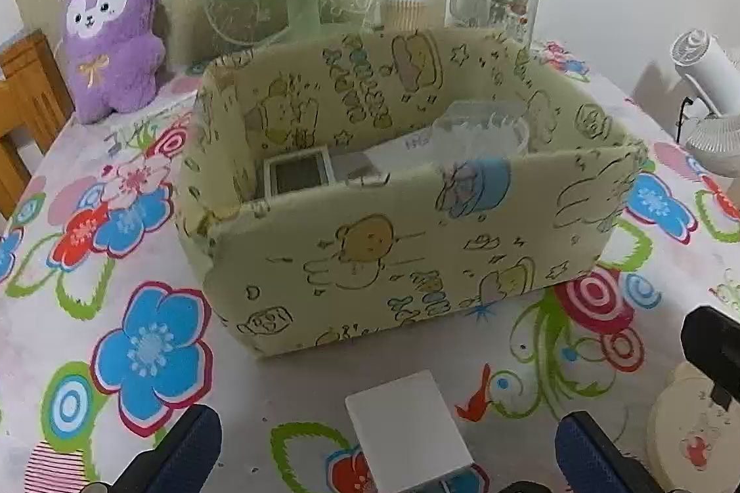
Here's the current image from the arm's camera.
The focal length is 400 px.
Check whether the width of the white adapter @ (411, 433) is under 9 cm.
Yes.

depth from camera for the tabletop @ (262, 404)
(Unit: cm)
Approximately 18.4 cm.

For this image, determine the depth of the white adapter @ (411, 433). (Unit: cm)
Approximately 15.4 cm.

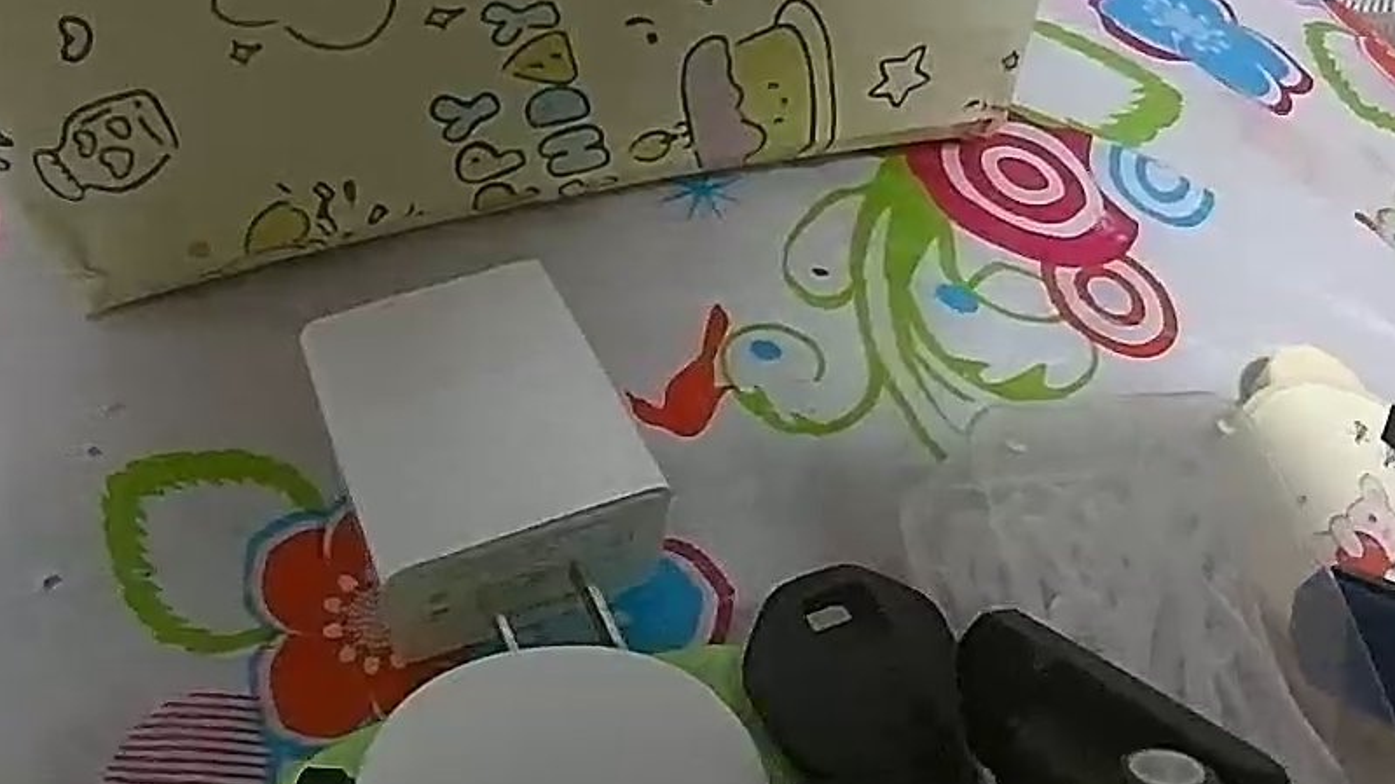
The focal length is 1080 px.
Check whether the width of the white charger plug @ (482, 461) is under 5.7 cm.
Yes.

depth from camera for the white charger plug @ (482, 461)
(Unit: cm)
Approximately 14.0 cm.

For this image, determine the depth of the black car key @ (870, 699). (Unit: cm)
Approximately 13.0 cm.

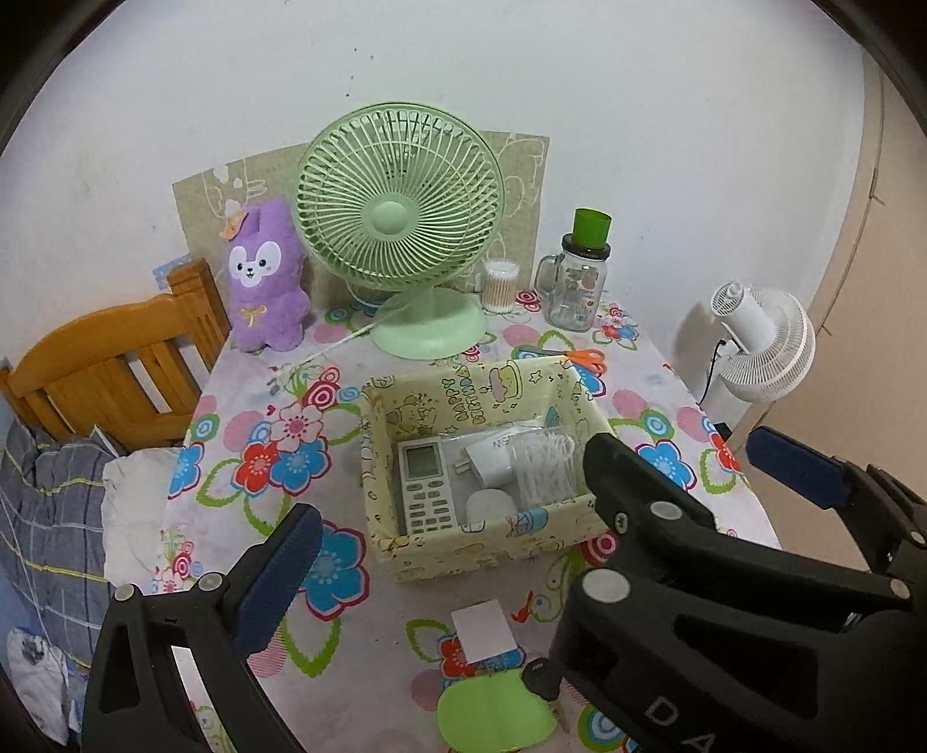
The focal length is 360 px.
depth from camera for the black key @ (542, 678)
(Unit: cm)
Approximately 21.1 cm.

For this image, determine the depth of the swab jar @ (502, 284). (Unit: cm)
Approximately 52.6 cm.

